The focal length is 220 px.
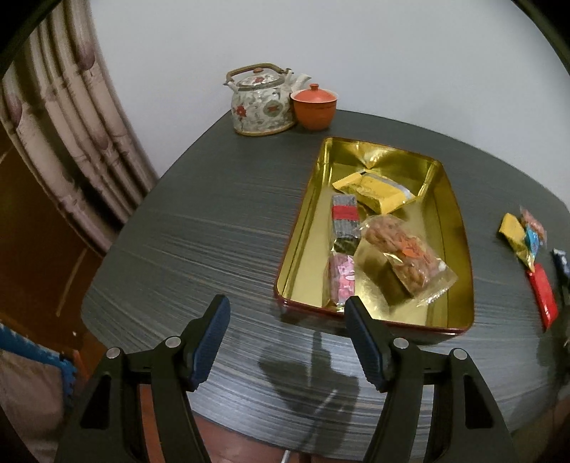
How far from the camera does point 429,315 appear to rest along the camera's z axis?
0.176 m

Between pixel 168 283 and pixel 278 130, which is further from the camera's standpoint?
pixel 278 130

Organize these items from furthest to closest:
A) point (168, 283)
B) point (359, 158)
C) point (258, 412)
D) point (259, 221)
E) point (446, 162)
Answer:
1. point (446, 162)
2. point (359, 158)
3. point (259, 221)
4. point (168, 283)
5. point (258, 412)

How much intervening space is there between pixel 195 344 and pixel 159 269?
19.8cm

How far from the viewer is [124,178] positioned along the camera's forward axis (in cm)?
68.8

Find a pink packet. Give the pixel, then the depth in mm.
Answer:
[342,278], 177 mm

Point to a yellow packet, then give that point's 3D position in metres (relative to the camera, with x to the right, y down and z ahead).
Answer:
[378, 192], at (0.108, -0.057, 0.236)

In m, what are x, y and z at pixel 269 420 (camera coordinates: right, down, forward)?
(-0.014, 0.151, 0.140)

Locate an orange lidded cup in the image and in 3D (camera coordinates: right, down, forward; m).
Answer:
(314, 107), at (0.049, -0.231, 0.326)

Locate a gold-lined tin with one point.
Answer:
[305,228]

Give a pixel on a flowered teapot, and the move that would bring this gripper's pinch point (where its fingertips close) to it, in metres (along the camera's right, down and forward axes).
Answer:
[261,103], offset (-0.042, -0.278, 0.201)

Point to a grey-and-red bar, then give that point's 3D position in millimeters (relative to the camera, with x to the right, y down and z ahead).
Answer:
(343, 217), at (57, -23, 209)

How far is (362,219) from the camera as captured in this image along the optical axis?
0.246 metres

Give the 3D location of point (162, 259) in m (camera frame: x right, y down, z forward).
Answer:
(-0.153, 0.022, 0.242)

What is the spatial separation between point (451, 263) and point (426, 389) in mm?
135

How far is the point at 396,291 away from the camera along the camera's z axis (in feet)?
0.645

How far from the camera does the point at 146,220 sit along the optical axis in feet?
0.930

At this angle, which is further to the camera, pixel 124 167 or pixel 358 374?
pixel 124 167

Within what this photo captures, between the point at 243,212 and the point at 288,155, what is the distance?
136mm

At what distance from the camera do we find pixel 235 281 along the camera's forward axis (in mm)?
220

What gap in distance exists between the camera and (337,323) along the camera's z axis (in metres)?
0.187

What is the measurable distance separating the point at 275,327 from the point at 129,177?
90.5 cm

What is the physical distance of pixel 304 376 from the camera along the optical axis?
16.2 cm
